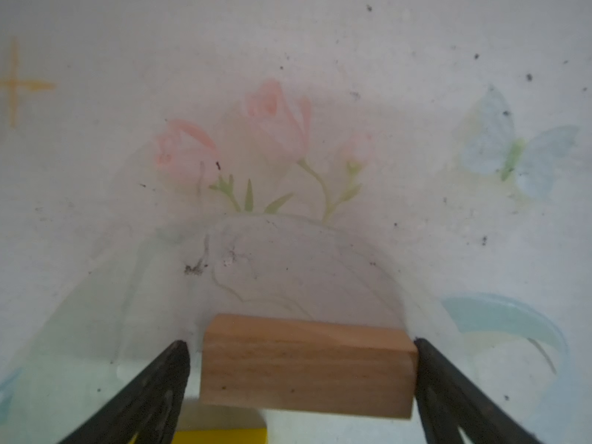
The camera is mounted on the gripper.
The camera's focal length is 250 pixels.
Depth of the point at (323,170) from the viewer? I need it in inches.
That's 3.8 in.
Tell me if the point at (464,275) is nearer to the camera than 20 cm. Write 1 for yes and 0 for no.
1
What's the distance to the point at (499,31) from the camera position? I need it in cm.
9.2 cm or so.
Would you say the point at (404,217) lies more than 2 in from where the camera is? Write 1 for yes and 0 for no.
1
